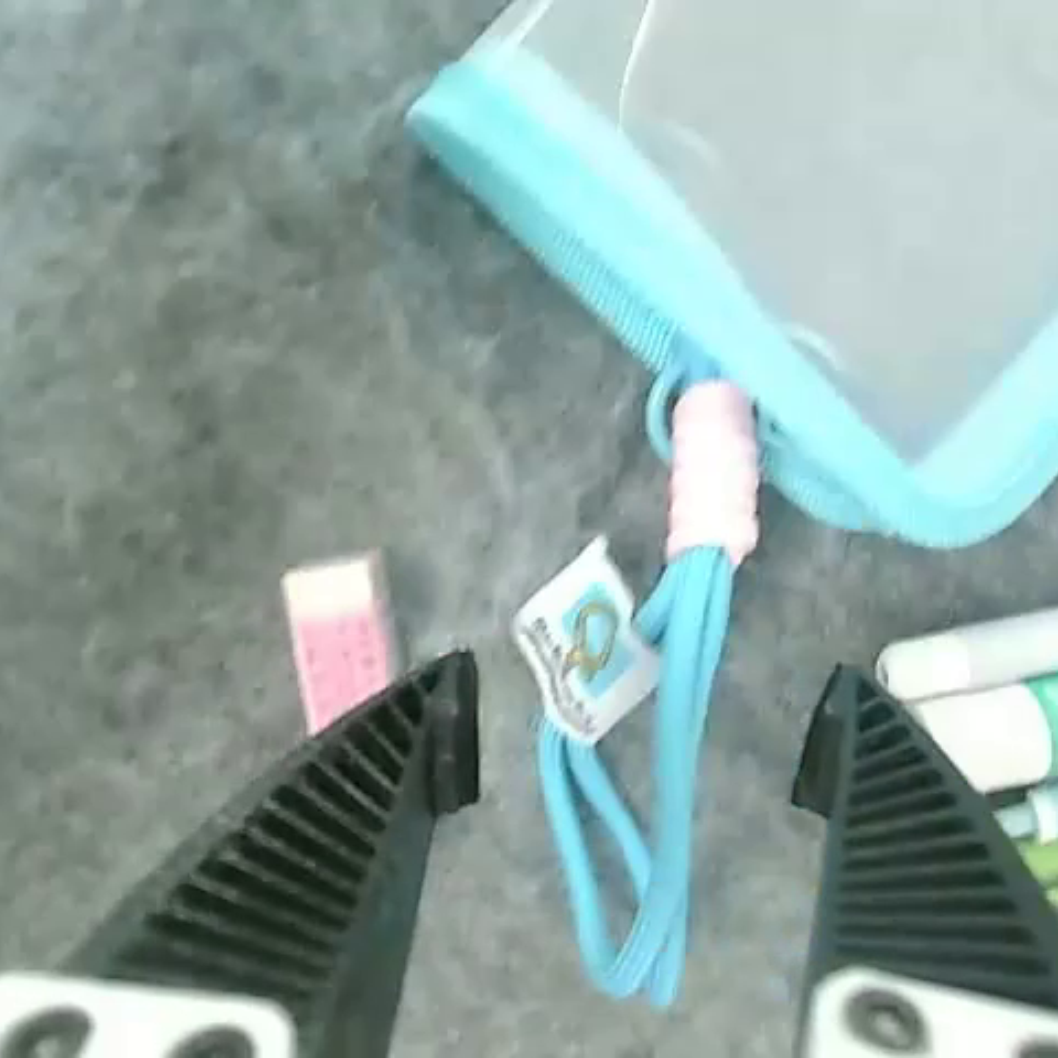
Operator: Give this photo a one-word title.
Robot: Gripper
Operator: How far off is the small tag @ (x=587, y=644) from whoever took this picture? Round it. Tell me briefly.
Robot: About 19 cm from the camera.
Operator: Can u tell how long the pink bead @ (x=715, y=461) is
Round it. Answer in a sentence.
Robot: It measures roughly 3 cm.
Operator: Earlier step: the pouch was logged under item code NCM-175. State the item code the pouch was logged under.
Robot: NCM-175
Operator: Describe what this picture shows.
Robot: A gripper's two black jaws are open over a blue cord loop with a white tag, attached to a clear pouch with blue edging, with a small pink and white block and some markers or pens nearby on a mottled grey surface.
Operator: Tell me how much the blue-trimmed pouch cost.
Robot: Can't tell from the photo.
